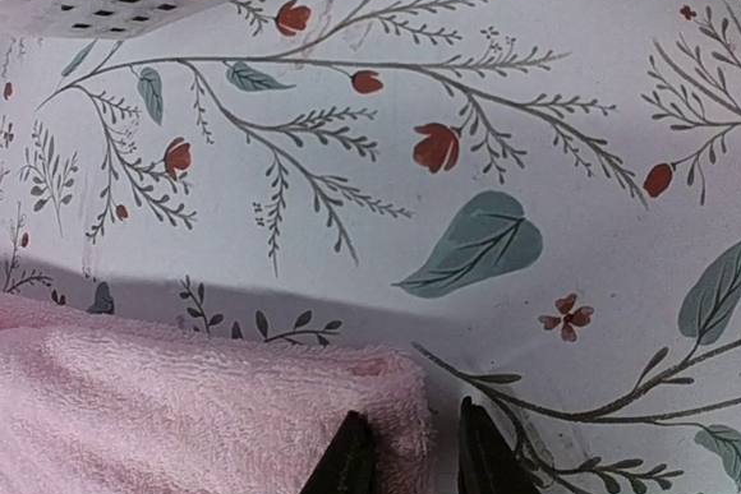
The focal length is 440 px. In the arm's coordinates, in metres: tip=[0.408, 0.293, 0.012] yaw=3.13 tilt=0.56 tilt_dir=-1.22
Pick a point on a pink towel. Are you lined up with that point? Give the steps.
Pink towel: at (129, 415)
Where the gripper would land: (417, 425)
Gap right in the picture ≈ -0.084 m
Gap up in the picture ≈ -0.008 m (measured in the arm's xy plane; from this camera angle, the point appears above the landing spot)
Picture right, in the arm's axes = (cos(yaw), sin(yaw)) = (cos(3.13), sin(3.13)) = (-1.000, 0.012)
Picture up, in the arm's axes = (-sin(yaw), cos(yaw)) = (-0.012, -1.000)
Move = gap right × picture right + gap up × picture up = -0.084 × (-1.000, 0.012) + (-0.008) × (-0.012, -1.000) = (0.084, 0.007) m
Goal = tip + move = (0.408, 0.293) + (0.084, 0.007) = (0.492, 0.300) m
Distance to move = √(0.084² + 0.007²) = 0.084 m
Lined up (within 0.02 m)? 0.084 ≥ 0.02, so no
